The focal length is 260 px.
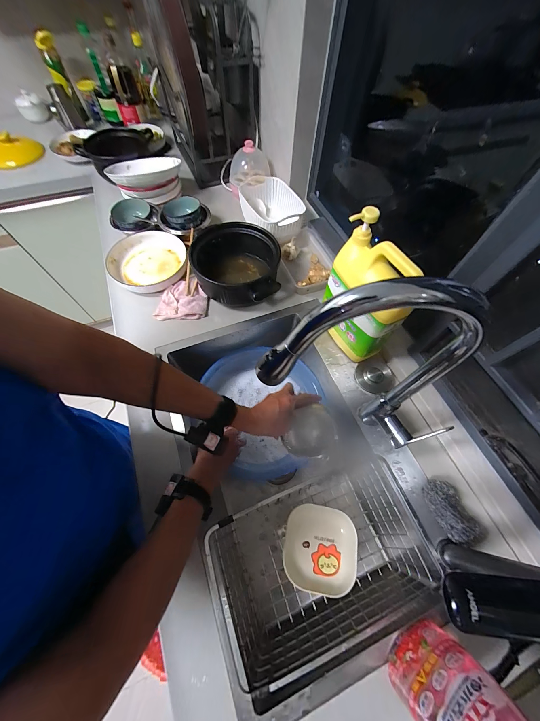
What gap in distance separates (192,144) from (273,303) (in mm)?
644

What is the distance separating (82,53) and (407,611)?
2.16m

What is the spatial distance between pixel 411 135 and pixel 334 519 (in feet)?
3.97

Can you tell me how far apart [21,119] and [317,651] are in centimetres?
206.4

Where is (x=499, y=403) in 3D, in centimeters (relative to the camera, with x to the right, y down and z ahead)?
(42.1, 7.9, 46.8)

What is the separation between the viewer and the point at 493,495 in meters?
0.47

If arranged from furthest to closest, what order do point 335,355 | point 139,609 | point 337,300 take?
point 335,355, point 139,609, point 337,300

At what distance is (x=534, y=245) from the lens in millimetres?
324

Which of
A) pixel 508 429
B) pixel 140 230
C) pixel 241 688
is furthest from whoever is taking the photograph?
pixel 140 230

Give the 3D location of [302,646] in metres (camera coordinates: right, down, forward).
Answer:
(0.053, 0.475, 0.424)

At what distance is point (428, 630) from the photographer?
15.09 inches

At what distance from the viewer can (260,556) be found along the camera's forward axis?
2.013ft

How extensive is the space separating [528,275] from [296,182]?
0.71 m

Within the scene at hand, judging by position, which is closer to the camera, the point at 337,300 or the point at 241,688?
the point at 337,300

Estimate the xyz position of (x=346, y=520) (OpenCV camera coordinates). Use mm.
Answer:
(159, 334, 533)

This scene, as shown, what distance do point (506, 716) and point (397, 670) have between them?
14.4 centimetres

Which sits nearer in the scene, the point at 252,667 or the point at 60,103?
the point at 252,667

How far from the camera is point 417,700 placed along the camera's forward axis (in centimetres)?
31.8

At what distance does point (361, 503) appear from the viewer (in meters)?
0.58

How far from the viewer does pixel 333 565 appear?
0.51 meters

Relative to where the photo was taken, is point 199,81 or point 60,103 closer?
point 199,81

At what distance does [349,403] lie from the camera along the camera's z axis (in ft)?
1.93

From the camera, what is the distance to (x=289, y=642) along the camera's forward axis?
44.5 cm
